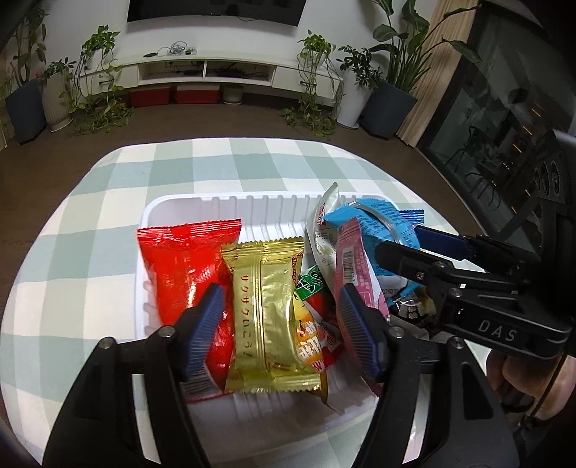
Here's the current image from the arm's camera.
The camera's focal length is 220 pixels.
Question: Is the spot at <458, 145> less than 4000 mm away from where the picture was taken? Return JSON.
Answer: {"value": true}

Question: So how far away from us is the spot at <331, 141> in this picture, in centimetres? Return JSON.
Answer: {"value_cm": 167.8}

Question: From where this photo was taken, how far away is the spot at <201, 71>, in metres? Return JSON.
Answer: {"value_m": 1.455}

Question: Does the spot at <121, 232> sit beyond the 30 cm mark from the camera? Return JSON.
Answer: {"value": false}

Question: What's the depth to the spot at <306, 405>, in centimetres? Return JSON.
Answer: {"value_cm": 12.9}

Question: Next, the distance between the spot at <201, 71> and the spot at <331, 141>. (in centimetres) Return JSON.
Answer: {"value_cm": 129.8}

